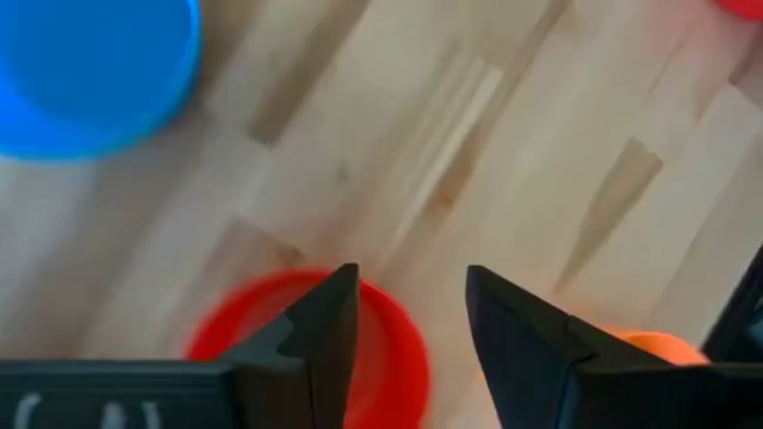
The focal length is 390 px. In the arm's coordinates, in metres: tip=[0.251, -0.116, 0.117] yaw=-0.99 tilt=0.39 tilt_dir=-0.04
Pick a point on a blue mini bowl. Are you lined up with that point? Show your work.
Blue mini bowl: pixel (101, 55)
Going straight down, the gripper lands at: (353, 244)
Error right in the image ≈ -0.130 m
Error up in the image ≈ 0.101 m
Image right, in the arm's axes = (cos(yaw), sin(yaw)) = (cos(-0.99), sin(-0.99)) = (0.549, -0.836)
Image up, in the arm's axes = (-sin(yaw), cos(yaw)) = (0.836, 0.549)
Move = error right * image right + error up * image up = -0.130 * (0.549, -0.836) + 0.101 * (0.836, 0.549) = (0.013, 0.164) m
New position = tip + move = (0.251, -0.116) + (0.013, 0.164) = (0.264, 0.048) m
Length of the move = sqrt(0.013^2 + 0.164^2) = 0.165 m
Lined up (within 0.02 m)? 0.165 >= 0.02, so no
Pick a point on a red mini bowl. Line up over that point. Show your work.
Red mini bowl: pixel (390, 373)
Going straight down, the gripper lands at: (353, 244)
Error right in the image ≈ 0.024 m
Error up in the image ≈ -0.082 m
Image right, in the arm's axes = (cos(yaw), sin(yaw)) = (cos(-0.99), sin(-0.99)) = (0.549, -0.836)
Image up, in the arm's axes = (-sin(yaw), cos(yaw)) = (0.836, 0.549)
Move = error right * image right + error up * image up = 0.024 * (0.549, -0.836) + (-0.082) * (0.836, 0.549) = (-0.055, -0.065) m
New position = tip + move = (0.251, -0.116) + (-0.055, -0.065) = (0.196, -0.181) m
Length of the move = sqrt((-0.055)^2 + (-0.065)^2) = 0.085 m
Lined up before the move (within 0.02 m)? 0.085 >= 0.02, so no
